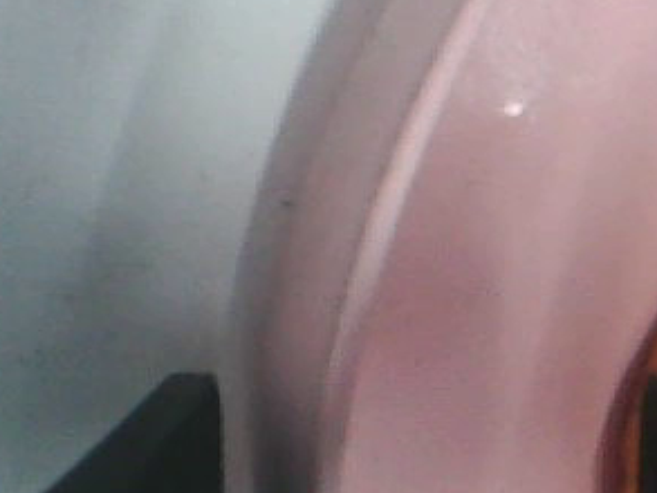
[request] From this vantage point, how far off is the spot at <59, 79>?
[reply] It's roughly 0.118 meters from the lens.
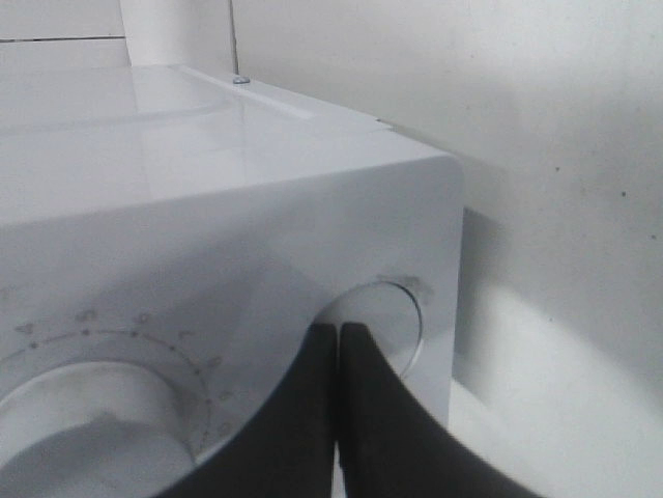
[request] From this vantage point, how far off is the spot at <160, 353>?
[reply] It's roughly 0.102 meters from the lens.
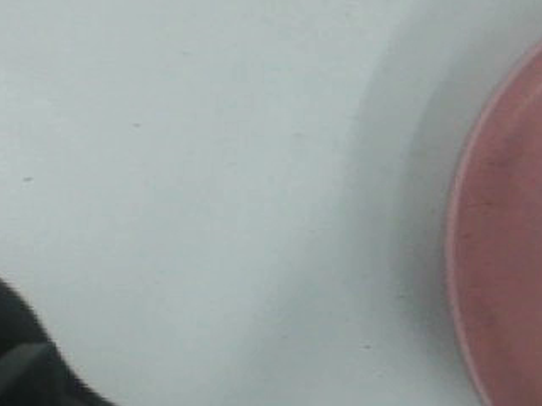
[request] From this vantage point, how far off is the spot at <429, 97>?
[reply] It's roughly 0.318 meters from the lens.
